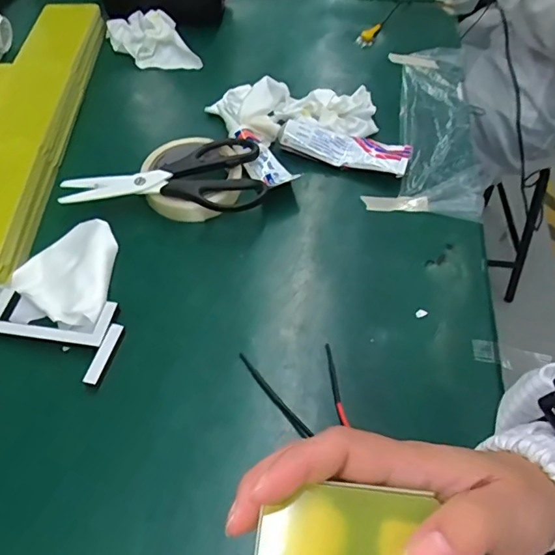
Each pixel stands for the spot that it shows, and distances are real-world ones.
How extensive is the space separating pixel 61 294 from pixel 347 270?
0.244 metres

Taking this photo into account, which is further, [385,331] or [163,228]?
[163,228]

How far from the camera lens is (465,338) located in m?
0.399

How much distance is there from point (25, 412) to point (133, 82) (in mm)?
434

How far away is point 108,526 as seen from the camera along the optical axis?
0.319 m

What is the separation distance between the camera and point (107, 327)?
39.1 cm

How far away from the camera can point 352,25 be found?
2.320ft

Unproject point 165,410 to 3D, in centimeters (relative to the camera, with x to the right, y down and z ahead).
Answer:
(-8.2, 9.7, 36.3)

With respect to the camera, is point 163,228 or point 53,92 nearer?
point 163,228

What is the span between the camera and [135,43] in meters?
0.627

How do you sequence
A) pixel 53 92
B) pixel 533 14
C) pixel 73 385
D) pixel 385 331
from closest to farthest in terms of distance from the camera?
pixel 73 385, pixel 385 331, pixel 53 92, pixel 533 14

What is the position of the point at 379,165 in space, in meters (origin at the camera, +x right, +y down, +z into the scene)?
(0.103, -0.114, 0.501)

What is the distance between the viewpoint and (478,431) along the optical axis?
34.8 cm

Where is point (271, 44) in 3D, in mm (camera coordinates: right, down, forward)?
(-8, -318, 675)

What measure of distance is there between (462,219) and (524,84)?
0.522 metres

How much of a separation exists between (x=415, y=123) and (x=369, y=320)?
27.4 centimetres

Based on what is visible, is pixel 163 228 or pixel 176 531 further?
pixel 163 228

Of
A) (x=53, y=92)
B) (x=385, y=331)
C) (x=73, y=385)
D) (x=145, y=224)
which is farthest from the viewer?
(x=53, y=92)

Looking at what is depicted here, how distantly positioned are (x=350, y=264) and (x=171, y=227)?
17.2 cm

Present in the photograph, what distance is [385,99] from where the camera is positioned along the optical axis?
594 mm

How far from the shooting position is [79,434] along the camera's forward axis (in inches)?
13.79

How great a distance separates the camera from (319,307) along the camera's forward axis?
16.44 inches
